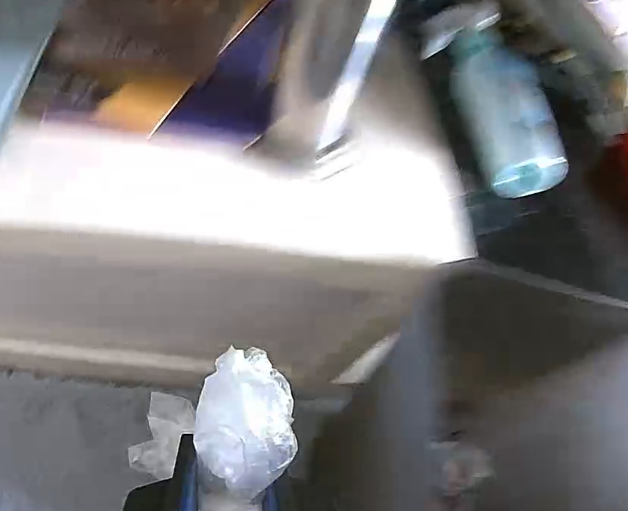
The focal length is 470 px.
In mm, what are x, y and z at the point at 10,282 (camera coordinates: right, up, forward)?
(-154, -9, 202)

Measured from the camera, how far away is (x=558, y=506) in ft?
0.899

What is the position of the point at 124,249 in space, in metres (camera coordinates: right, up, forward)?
(-0.077, 0.004, 0.181)

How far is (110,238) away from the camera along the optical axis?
175 millimetres

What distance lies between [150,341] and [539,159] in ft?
0.878

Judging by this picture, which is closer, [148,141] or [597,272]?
[148,141]

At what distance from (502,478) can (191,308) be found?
29.9 centimetres

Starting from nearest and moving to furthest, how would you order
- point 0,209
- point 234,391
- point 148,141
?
point 234,391
point 0,209
point 148,141

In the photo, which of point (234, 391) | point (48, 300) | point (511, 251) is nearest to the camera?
point (234, 391)

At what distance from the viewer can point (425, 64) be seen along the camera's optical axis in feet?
1.013

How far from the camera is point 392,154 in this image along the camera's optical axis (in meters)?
0.243

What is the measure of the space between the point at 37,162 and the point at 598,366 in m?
0.360

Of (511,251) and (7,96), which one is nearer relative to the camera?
(7,96)

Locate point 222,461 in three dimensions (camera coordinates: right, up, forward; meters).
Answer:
(-0.019, -0.044, 0.092)

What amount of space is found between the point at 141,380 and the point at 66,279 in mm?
173

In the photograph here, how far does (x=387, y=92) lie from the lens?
27.1cm

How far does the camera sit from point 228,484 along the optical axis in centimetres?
9.2

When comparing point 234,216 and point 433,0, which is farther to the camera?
point 433,0

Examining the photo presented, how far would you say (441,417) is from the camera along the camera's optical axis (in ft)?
0.545

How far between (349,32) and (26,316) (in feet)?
0.781

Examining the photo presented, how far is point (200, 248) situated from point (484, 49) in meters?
0.243

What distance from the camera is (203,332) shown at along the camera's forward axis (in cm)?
27.0

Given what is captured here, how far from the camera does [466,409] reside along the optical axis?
39.0 centimetres
